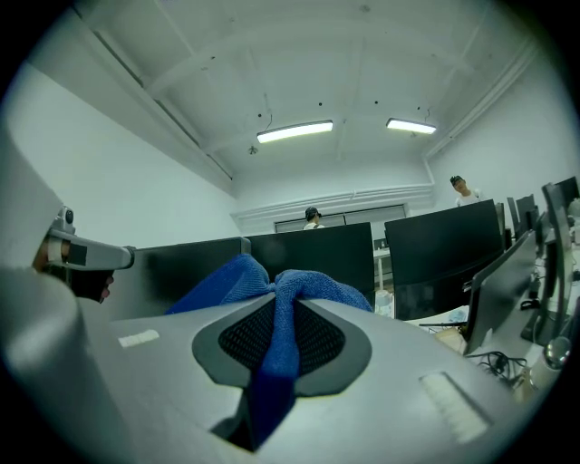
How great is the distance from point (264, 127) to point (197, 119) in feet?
4.09

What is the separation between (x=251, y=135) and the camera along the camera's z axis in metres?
2.23

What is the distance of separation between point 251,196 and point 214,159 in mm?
1244

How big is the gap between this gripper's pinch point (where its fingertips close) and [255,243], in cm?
28.8

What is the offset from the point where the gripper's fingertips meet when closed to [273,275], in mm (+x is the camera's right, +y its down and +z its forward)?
(-38, 83, 265)

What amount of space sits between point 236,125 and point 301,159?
1.71 meters

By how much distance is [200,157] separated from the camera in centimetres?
234.6

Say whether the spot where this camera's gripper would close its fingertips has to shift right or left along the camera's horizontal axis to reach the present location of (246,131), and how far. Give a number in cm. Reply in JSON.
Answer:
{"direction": "left", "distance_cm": 77.8}

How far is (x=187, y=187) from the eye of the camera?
1761 mm

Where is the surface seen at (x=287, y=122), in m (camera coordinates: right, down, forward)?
(-0.027, -1.979, 2.217)

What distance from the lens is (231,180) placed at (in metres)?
3.48

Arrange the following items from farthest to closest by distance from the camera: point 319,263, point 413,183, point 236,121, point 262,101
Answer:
point 413,183, point 236,121, point 262,101, point 319,263

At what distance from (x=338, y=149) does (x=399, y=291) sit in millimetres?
3172

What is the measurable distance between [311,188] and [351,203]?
3.189 ft

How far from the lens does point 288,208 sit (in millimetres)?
2978

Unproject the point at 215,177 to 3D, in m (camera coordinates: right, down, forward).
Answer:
(-1.689, -1.153, 2.809)

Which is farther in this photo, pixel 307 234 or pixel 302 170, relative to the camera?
pixel 302 170

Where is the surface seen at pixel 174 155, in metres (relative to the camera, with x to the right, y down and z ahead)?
(-1.882, -1.186, 1.700)

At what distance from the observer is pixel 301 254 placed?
0.38 metres

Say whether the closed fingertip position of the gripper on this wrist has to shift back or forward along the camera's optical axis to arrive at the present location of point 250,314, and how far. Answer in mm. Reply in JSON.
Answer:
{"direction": "back", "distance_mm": 36}

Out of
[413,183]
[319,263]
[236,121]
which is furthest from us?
[413,183]

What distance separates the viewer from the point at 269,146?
2.74 meters

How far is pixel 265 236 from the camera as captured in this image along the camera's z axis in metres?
0.38

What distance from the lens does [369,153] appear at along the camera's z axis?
2925 mm

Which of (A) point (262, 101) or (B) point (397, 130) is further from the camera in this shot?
(B) point (397, 130)

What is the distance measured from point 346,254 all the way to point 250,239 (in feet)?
0.94
